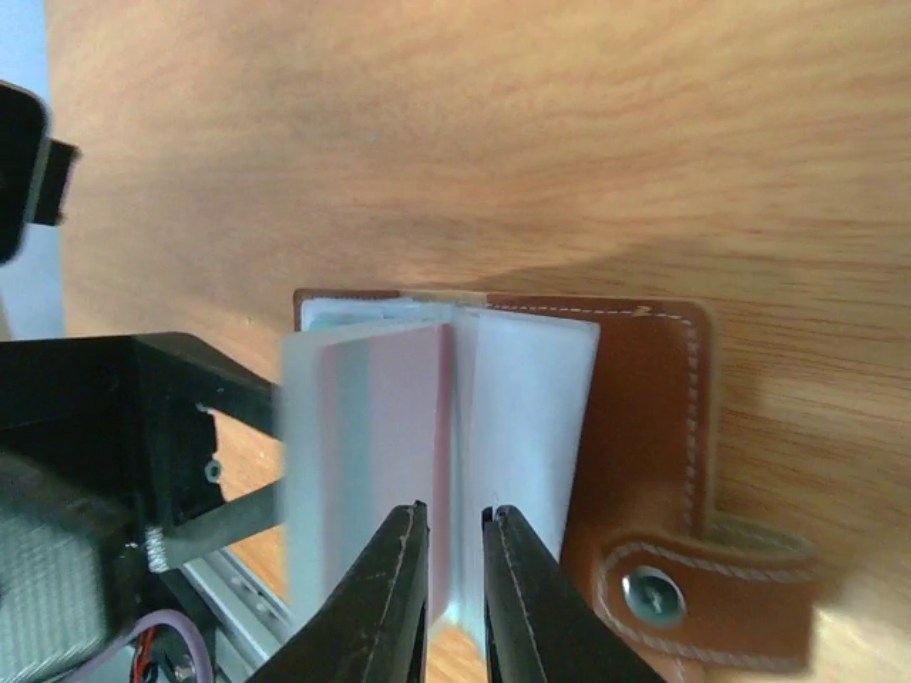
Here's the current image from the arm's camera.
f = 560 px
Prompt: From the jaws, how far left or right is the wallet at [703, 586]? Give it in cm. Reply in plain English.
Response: The side offset from the fingertips to the wallet at [703, 586] works out to 4 centimetres to the right.

